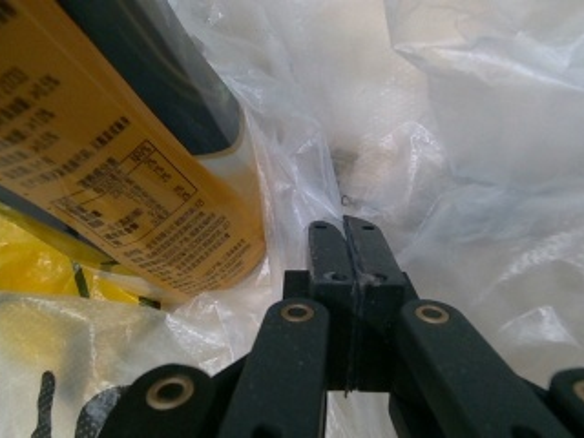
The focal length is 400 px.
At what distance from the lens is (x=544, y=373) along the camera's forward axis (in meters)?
0.120

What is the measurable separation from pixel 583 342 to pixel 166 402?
0.128 metres

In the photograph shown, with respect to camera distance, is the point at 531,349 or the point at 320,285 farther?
the point at 531,349

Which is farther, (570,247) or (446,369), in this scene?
(570,247)

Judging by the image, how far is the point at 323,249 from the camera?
90 millimetres

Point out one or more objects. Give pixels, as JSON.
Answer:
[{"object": "bottle", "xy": [79, 156]}, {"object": "bag", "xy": [506, 137]}]

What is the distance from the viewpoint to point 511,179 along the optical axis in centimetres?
15.9

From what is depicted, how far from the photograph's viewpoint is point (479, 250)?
151 millimetres

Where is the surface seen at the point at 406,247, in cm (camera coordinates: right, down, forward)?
(4.6, 1.1, 16.0)

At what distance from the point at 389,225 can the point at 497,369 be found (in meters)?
0.110

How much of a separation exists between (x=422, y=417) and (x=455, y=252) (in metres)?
0.097

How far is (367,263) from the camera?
82 mm

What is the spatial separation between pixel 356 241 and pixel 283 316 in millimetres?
30

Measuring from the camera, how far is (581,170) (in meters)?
0.152

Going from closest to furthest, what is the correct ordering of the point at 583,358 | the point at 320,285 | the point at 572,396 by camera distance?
the point at 572,396 < the point at 320,285 < the point at 583,358

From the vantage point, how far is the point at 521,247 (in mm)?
147

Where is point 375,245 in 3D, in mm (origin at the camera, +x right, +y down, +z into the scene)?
(19, 6, 90)

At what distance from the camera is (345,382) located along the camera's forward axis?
0.259 ft
